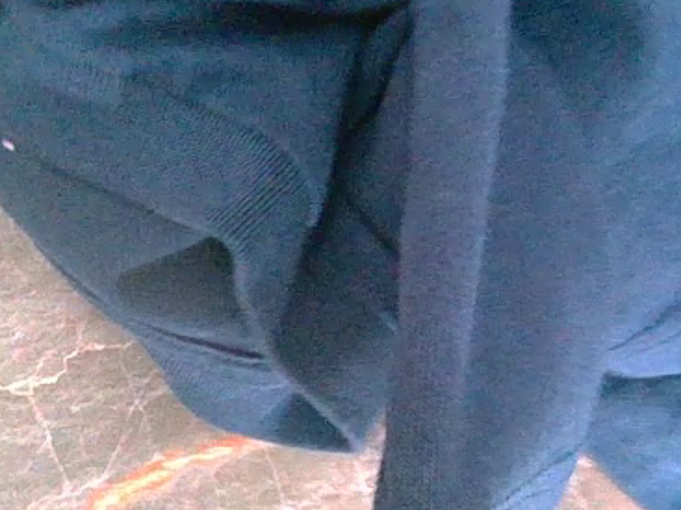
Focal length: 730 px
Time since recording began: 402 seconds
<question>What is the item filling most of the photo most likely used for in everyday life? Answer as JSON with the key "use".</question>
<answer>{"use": "being worn as clothing"}</answer>
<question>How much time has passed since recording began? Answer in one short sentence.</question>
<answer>402 seconds have passed since recording began.</answer>
<question>Tell me how far into the scene pixel [123, 371] sits, measured from the camera. Answer in inches. Answer in a sentence.</question>
<answer>The z-distance from the camera to pixel [123, 371] is 6.4 in.</answer>
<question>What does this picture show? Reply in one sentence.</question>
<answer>It shows a close-up of dark blue fabric, partly ribbed and folded, over a brownish-grey marbled surface with pale and orange veins.</answer>
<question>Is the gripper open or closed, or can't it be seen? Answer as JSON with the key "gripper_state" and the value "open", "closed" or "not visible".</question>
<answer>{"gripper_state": "not visible"}</answer>
